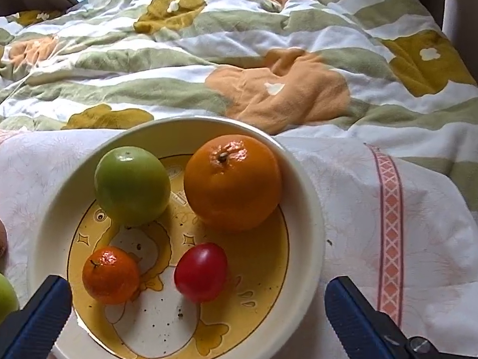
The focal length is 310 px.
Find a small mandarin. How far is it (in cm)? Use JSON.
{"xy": [110, 274], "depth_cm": 17.0}
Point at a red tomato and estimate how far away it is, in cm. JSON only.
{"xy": [199, 271], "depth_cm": 16.3}
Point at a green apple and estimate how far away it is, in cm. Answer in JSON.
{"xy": [132, 185], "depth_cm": 18.7}
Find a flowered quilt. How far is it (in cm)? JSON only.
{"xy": [196, 62], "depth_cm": 64.0}
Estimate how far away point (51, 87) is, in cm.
78.3
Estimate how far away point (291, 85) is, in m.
0.504
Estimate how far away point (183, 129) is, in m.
0.232
